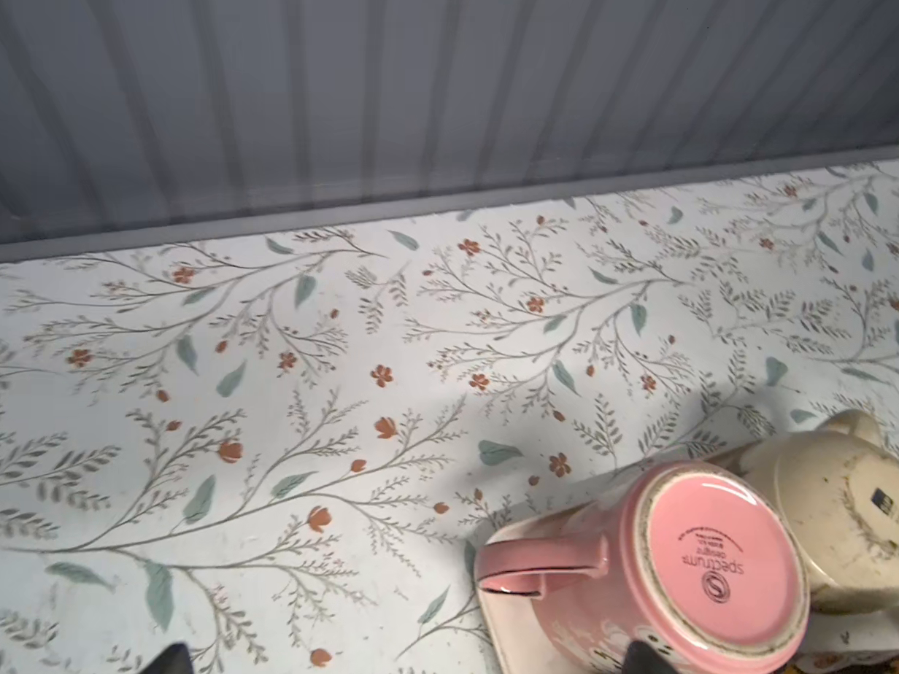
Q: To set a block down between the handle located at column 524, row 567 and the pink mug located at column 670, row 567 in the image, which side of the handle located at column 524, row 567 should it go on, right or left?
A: Right.
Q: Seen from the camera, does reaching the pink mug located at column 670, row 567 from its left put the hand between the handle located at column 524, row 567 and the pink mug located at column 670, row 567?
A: Yes.
